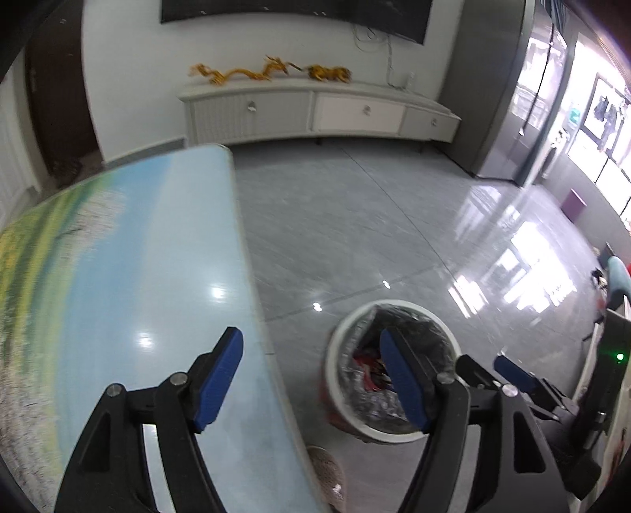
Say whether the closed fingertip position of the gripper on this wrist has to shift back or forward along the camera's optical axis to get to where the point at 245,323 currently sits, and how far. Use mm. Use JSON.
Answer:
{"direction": "forward", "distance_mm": 28}

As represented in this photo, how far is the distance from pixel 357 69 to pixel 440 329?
5.096 feet

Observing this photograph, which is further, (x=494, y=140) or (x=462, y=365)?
(x=494, y=140)

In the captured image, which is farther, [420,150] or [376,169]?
[420,150]

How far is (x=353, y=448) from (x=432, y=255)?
752 mm

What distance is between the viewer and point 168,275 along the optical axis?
17.2cm

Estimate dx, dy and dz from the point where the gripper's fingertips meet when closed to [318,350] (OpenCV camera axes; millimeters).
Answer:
(17, 190, 486)

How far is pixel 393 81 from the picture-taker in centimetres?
126.3

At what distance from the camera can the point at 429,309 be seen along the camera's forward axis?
0.734 m

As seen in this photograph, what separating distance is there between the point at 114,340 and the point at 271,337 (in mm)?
512

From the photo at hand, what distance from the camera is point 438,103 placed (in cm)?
134.3

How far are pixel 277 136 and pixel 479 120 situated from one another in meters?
1.446

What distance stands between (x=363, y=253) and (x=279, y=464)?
78.6 centimetres

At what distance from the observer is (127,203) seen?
218 millimetres

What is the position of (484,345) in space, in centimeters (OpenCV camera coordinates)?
(61.4, 28.4, 66.7)

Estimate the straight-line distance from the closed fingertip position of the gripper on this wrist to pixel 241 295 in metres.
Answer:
0.067

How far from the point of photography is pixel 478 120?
1.204 m

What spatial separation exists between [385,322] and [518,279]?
103.0 cm

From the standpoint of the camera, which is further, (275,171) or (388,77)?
(388,77)

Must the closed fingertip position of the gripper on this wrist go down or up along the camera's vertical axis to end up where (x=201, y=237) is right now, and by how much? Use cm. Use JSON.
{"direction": "up", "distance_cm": 6.0}

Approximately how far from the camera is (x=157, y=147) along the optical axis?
3.582 ft

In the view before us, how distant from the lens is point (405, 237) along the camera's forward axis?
0.933 metres

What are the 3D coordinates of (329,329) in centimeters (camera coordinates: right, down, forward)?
(4.9, 17.6, 65.9)

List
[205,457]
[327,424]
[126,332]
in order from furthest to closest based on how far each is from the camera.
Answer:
[327,424] → [126,332] → [205,457]

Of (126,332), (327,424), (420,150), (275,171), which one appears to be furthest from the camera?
(420,150)

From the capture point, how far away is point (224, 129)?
3.140 ft

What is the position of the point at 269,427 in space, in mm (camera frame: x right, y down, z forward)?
(-25, 95, 119)
